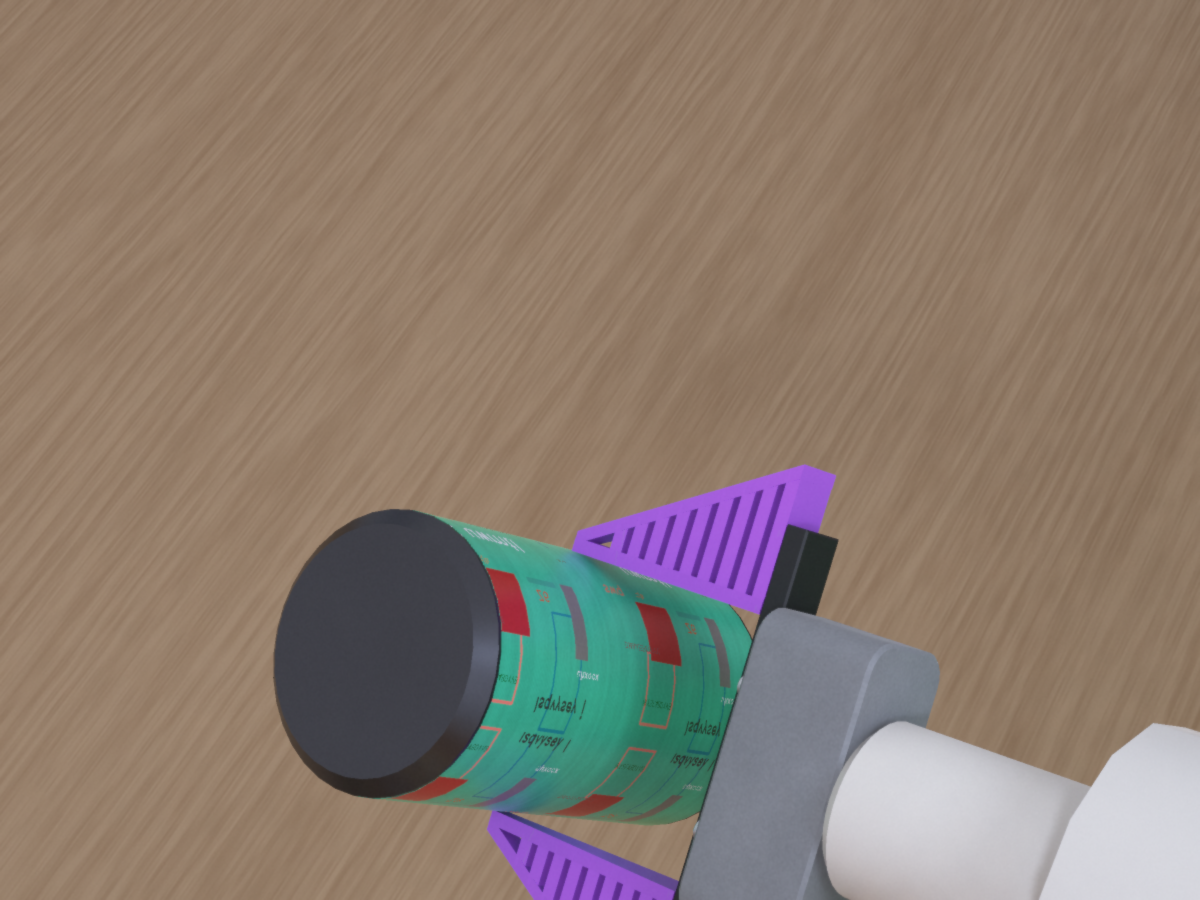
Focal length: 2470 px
Of pixel x=1169, y=328 and the can at x=502, y=674, which has the smaller depth? Answer in a sentence.
Pixel x=1169, y=328 and the can at x=502, y=674 differ in depth, and the closer of them is the can at x=502, y=674.

Pixel x=591, y=827 is how far from the camera? Answer in a sentence.
Along the camera's viewing axis, pixel x=591, y=827 is 1.86 metres out.

Say the depth of pixel x=404, y=81. Answer in a sentence.
The distance from the camera to pixel x=404, y=81 is 2.38 metres.

distance camera pixel x=1123, y=511
Answer in a sentence.
In this image, the depth of pixel x=1123, y=511 is roughly 2.03 metres.

Which is nearer to us in this shot, pixel x=8, y=710 or pixel x=507, y=700? Answer in a sentence.
Checking pixel x=8, y=710 against pixel x=507, y=700, the one with less depth is pixel x=507, y=700.

How far into the scene is pixel x=968, y=759, counting from the camera? Answer in a sentence.
The distance from the camera to pixel x=968, y=759 comes out to 0.53 metres.

